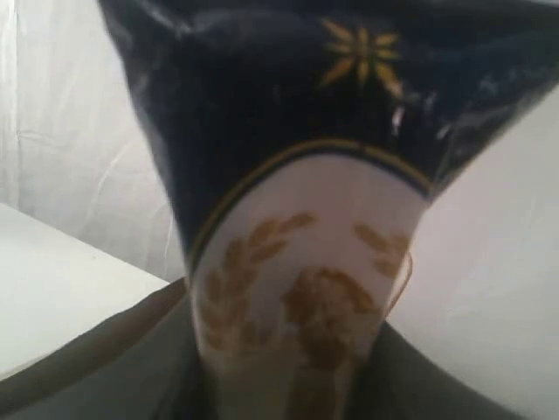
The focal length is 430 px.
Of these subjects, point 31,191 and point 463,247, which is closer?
point 463,247

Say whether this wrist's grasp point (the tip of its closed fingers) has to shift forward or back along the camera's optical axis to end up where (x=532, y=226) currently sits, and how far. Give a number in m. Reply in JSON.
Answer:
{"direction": "forward", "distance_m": 0.433}

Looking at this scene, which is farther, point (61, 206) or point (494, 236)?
point (61, 206)

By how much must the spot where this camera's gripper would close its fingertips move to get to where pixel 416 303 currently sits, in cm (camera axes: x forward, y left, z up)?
(53.6, -20.9, -13.9)

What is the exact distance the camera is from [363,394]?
0.067 m

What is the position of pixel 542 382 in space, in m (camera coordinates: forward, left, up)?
(0.639, -0.389, -0.283)

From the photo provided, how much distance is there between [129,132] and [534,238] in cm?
59.6

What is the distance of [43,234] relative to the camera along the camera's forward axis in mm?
699

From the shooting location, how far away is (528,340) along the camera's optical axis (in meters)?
0.621

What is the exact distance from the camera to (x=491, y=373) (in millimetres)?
659

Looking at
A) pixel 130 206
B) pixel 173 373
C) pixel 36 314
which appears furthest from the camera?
pixel 130 206

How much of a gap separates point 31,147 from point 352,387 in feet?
2.777

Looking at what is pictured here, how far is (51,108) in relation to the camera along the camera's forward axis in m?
0.709

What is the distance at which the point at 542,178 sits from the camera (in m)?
0.531

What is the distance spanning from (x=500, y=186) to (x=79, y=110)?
627mm

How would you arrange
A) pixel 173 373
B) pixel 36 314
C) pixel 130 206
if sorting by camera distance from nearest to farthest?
1. pixel 173 373
2. pixel 36 314
3. pixel 130 206

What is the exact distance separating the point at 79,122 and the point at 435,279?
604mm

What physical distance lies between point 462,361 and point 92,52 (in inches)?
28.33

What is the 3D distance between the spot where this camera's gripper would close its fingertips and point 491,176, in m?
0.505

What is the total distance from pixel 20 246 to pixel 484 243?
67.3 cm

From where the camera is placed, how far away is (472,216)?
22.55 inches

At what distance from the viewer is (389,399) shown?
2.53 inches

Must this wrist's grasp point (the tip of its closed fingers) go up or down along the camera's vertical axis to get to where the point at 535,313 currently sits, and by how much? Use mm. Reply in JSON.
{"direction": "down", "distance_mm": 138}

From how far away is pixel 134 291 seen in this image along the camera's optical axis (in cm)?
64.4

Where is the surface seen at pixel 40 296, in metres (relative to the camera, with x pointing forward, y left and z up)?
(0.587, 0.321, -0.143)

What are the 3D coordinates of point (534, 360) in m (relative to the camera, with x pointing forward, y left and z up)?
(0.630, -0.372, -0.247)
